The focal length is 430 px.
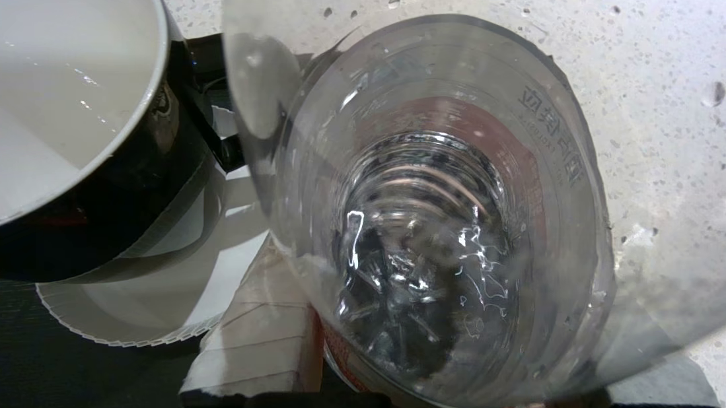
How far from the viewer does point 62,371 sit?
0.168 m

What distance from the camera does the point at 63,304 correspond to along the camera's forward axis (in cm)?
16.7

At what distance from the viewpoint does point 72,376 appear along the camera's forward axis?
6.61 inches

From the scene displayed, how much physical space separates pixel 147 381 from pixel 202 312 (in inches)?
1.31

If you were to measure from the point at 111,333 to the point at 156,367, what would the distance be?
22 mm

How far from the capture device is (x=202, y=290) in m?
0.176

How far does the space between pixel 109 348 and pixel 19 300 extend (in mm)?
43

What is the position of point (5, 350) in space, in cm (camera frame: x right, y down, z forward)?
(-14.0, 5.7, 17.1)

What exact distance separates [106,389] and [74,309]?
3.3cm

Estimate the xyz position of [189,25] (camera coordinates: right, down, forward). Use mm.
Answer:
(-93, -96, 234)

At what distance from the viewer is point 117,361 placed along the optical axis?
0.170 metres

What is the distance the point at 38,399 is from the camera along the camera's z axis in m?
0.165

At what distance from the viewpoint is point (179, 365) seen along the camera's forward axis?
0.169m

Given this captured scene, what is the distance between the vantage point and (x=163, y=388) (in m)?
0.166
